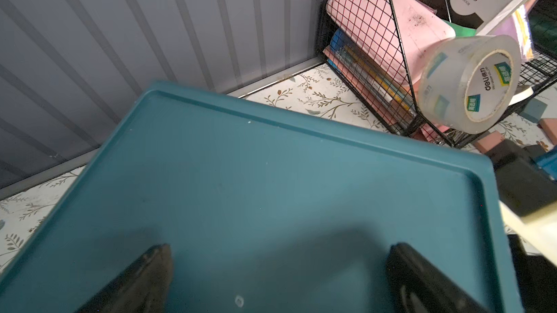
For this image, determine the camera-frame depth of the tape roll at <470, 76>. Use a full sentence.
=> The tape roll at <470, 76> sits 25.0 centimeters from the camera.
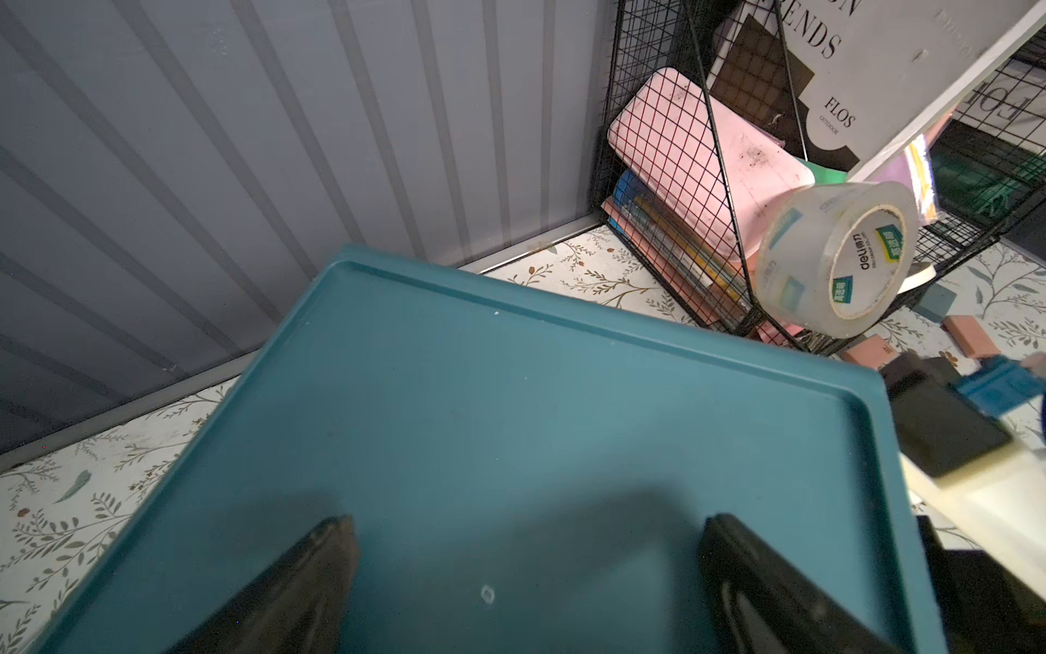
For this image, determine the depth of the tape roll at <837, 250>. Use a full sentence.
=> The tape roll at <837, 250> sits 25.4 centimeters from the camera.
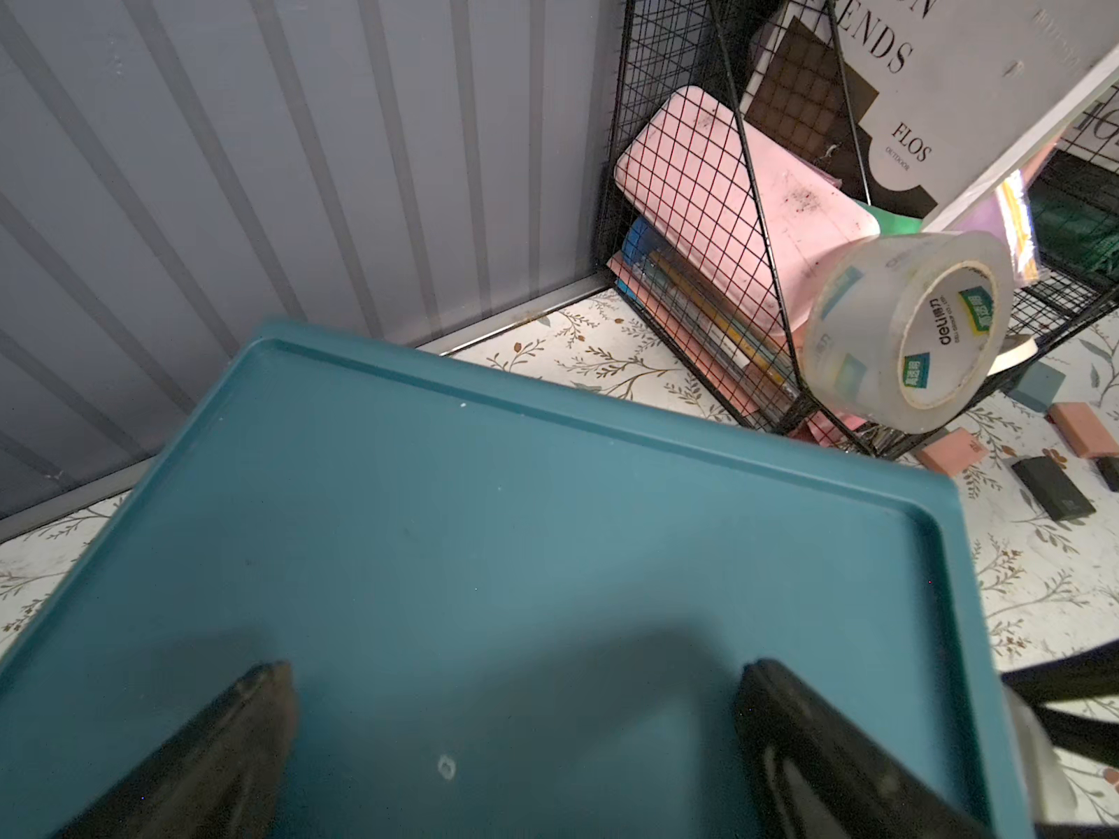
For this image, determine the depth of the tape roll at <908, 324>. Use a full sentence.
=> The tape roll at <908, 324> sits 25.2 centimeters from the camera.
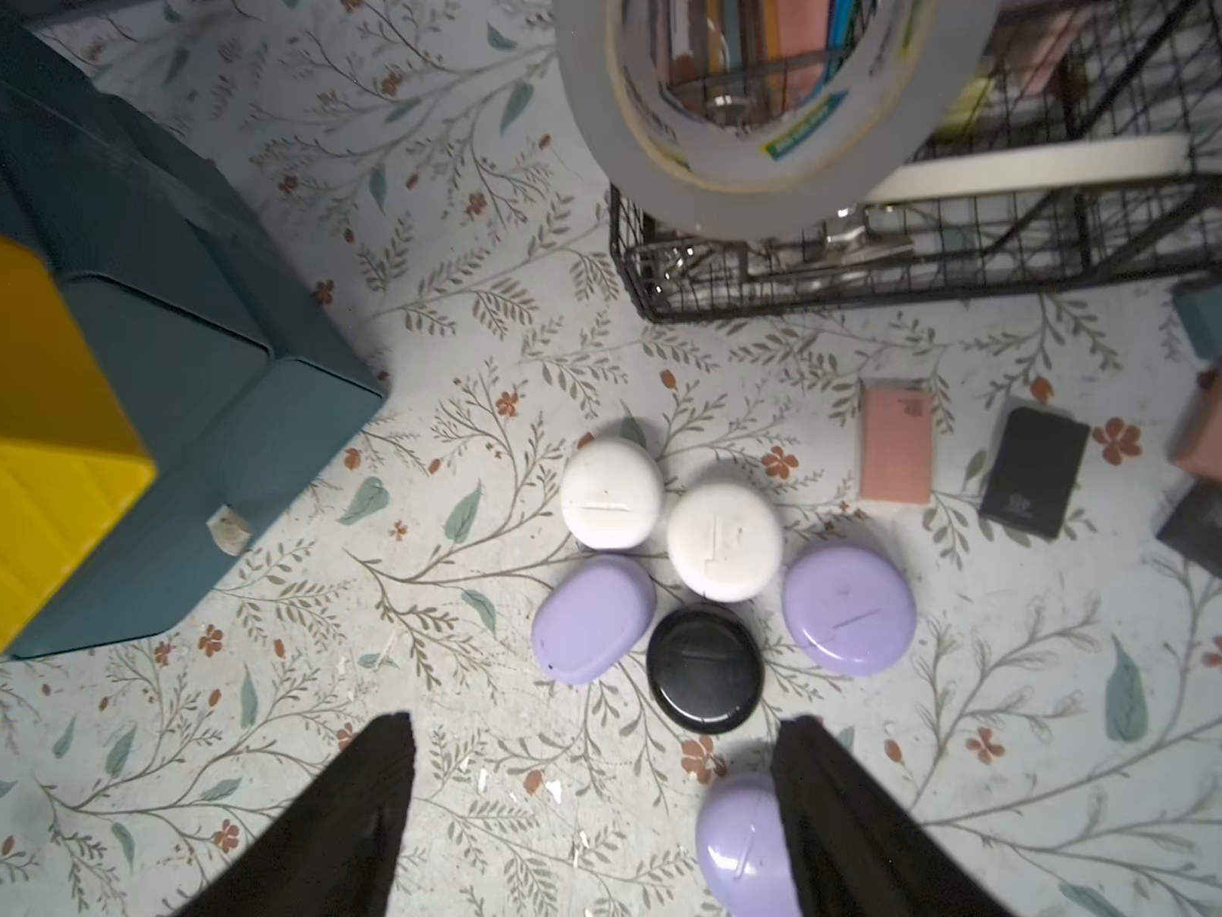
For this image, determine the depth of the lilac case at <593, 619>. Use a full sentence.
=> The lilac case at <593, 619> sits 21.8 centimeters from the camera.
